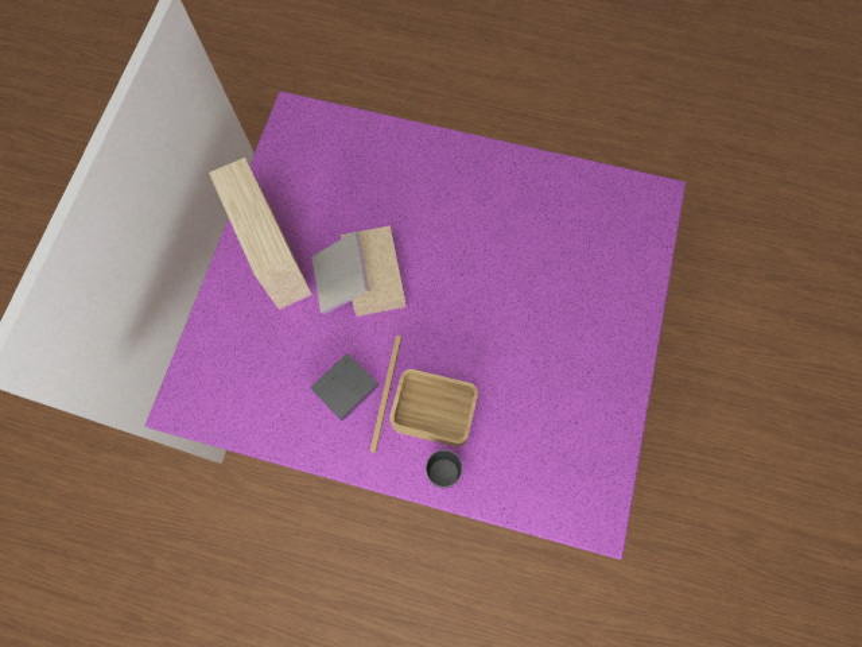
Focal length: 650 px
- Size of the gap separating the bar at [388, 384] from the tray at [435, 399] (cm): 1.4
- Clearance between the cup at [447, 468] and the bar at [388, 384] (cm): 8.8
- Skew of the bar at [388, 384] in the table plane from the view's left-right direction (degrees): 79
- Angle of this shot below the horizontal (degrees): 72
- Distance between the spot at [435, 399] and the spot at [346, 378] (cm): 15.1
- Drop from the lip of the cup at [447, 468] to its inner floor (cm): 8.2
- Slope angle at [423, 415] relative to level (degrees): 0
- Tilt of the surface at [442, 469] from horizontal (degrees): 1
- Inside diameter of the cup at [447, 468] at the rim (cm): 5.2
